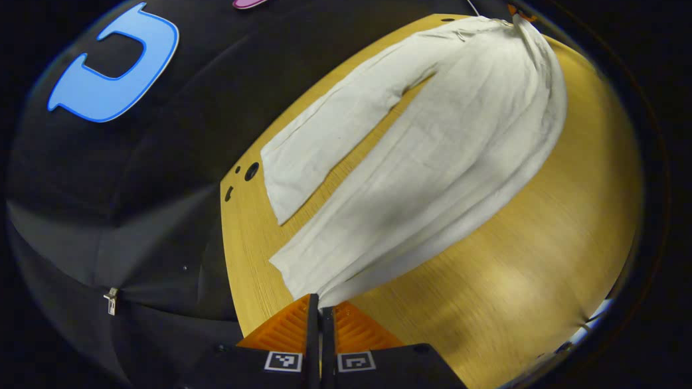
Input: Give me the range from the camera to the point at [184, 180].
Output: 47.7 centimeters
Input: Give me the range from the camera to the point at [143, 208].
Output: 39.9 centimeters
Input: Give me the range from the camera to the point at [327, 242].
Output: 24.1 centimeters
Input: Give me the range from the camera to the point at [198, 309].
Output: 46.0 centimeters
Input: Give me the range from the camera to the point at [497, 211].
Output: 16.2 centimeters
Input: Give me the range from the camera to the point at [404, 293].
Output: 17.2 centimeters
